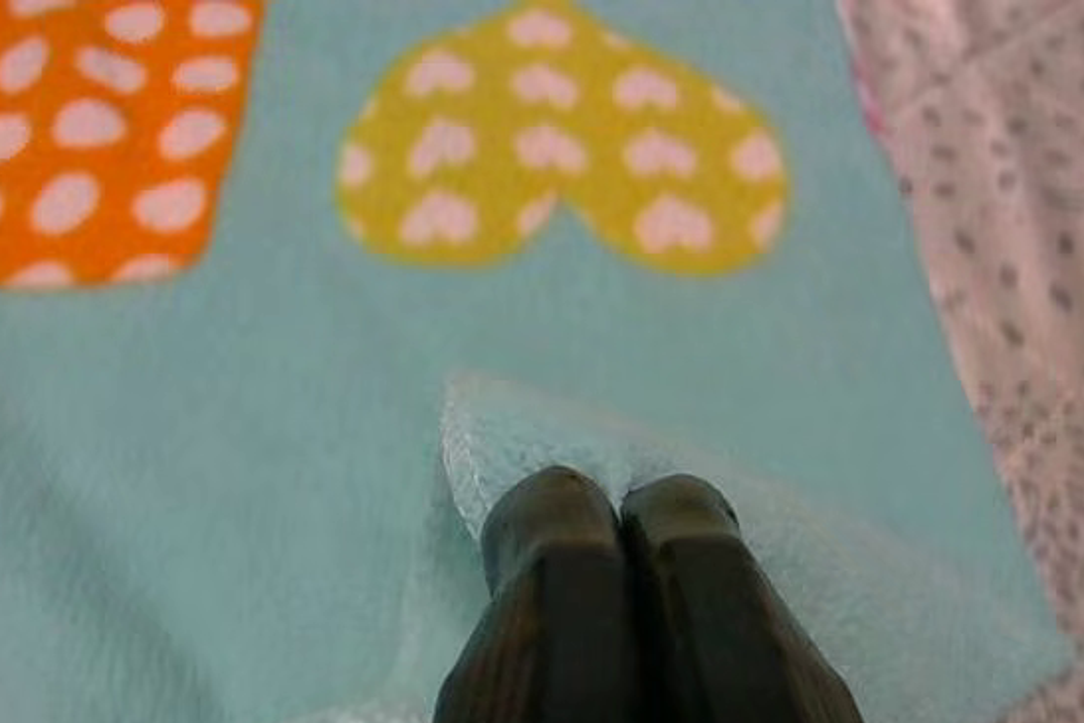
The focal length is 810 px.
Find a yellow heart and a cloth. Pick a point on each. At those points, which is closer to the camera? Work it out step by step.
Yellow heart: pixel (534, 107), depth: about 23.8 cm
Cloth: pixel (177, 476), depth: about 17.1 cm
Comparison: 17.1 < 23.8
Answer: cloth
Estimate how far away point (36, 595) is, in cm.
15.6
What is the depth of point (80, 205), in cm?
21.0
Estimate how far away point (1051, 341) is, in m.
0.215
